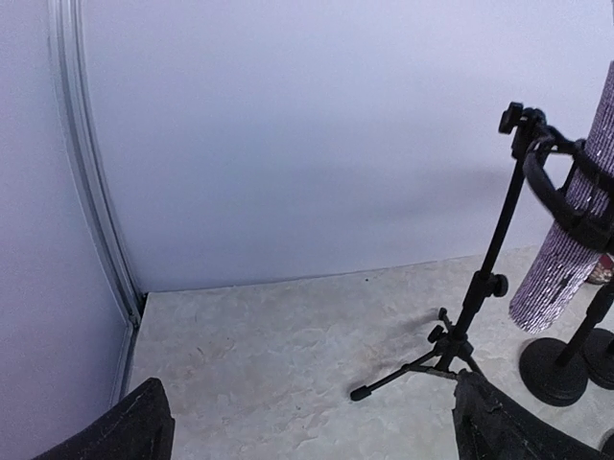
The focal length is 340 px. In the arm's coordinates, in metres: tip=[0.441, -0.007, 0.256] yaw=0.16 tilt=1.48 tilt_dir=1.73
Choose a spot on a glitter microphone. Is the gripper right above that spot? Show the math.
Glitter microphone: pixel (576, 230)
Spot straight below the gripper: below the picture
Error right in the picture ≈ 0.124 m
Error up in the picture ≈ 0.050 m
Picture right, in the arm's axes = (cos(yaw), sin(yaw)) = (cos(0.16), sin(0.16)) = (0.987, 0.159)
Picture up, in the arm's axes = (-sin(yaw), cos(yaw)) = (-0.159, 0.987)
Move = error right * picture right + error up * picture up = 0.124 * (0.987, 0.159) + 0.050 * (-0.159, 0.987) = (0.114, 0.069) m
Target = tip + move = (0.441, -0.007) + (0.114, 0.069) = (0.555, 0.062) m
Distance to move = sqrt(0.114^2 + 0.069^2) = 0.133 m
Lined up (within 0.02 m)? 0.133 >= 0.02, so no
